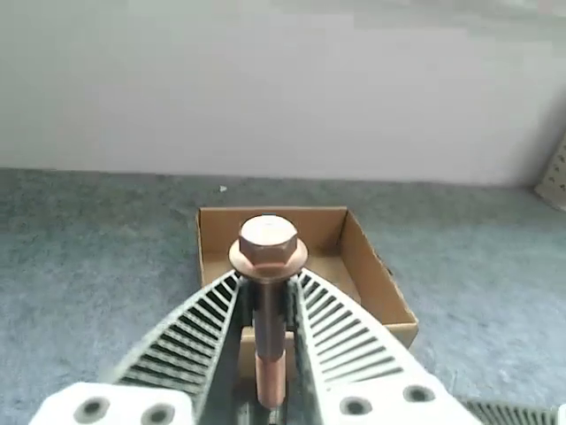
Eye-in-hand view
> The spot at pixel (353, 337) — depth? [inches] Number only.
3.7
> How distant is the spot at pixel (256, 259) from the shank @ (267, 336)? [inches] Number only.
1.2
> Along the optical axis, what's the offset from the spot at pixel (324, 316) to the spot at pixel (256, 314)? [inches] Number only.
0.9
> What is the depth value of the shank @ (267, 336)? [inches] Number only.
5.0
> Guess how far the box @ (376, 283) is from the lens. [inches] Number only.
13.9
